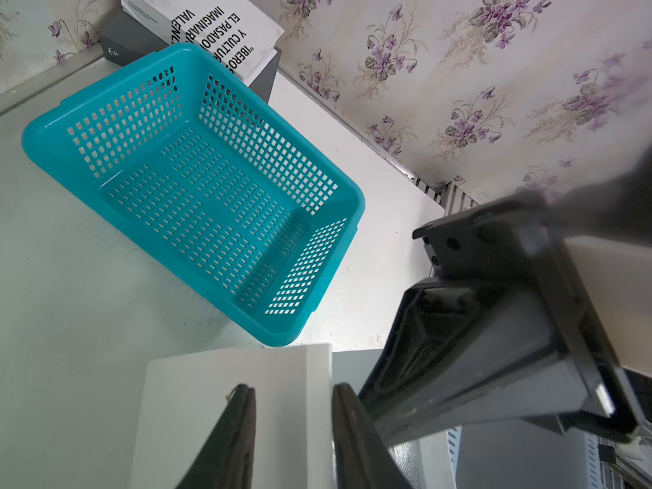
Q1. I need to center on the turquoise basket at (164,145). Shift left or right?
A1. left

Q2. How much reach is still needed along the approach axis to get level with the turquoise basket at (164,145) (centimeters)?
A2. 39.4cm

